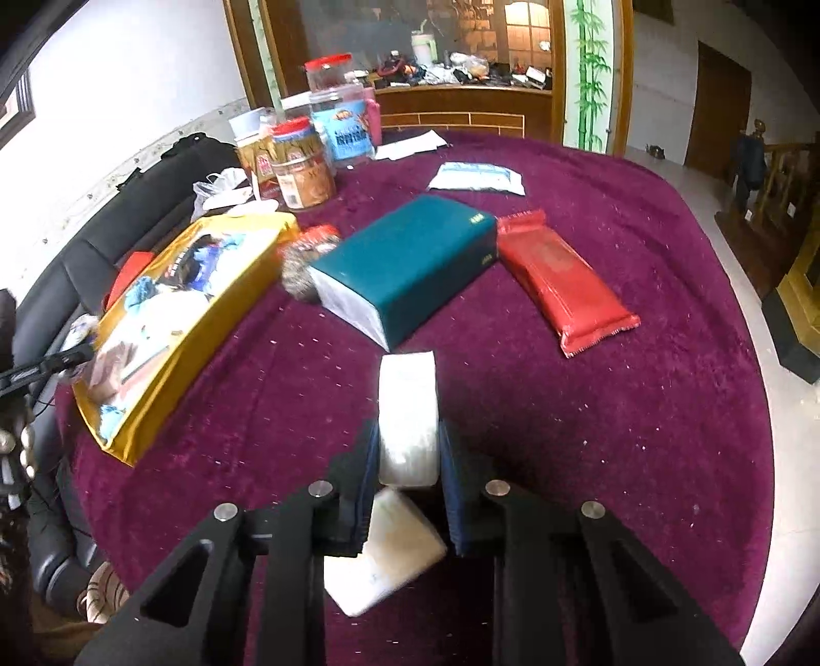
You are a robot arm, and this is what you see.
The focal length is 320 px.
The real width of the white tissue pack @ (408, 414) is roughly 23 mm.
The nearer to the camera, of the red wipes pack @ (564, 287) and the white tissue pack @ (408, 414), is the white tissue pack.
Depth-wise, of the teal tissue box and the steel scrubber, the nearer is the teal tissue box.
